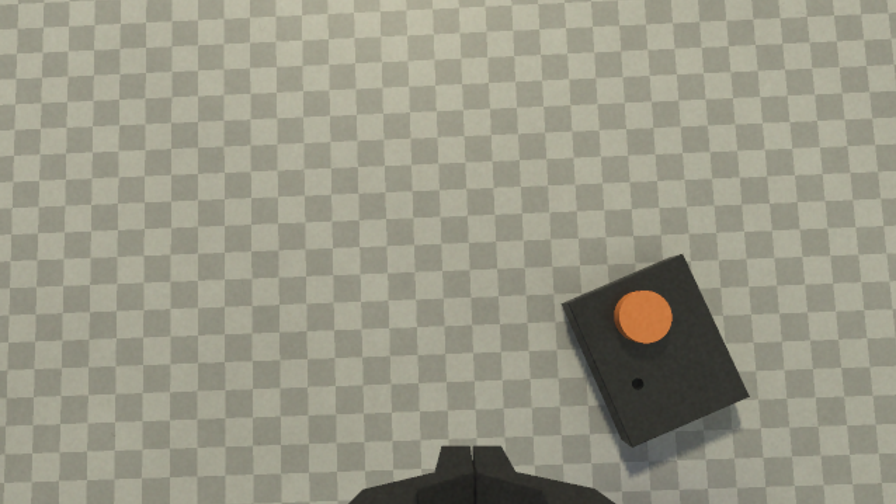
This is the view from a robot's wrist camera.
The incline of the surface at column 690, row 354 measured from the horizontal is 0°.
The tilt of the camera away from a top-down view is 7°.
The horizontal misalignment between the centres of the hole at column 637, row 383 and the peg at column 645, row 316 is 3 centimetres.
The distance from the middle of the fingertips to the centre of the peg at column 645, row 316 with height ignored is 9 centimetres.
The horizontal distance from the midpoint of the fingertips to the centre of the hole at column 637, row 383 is 7 centimetres.
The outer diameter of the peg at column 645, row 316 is 2 centimetres.
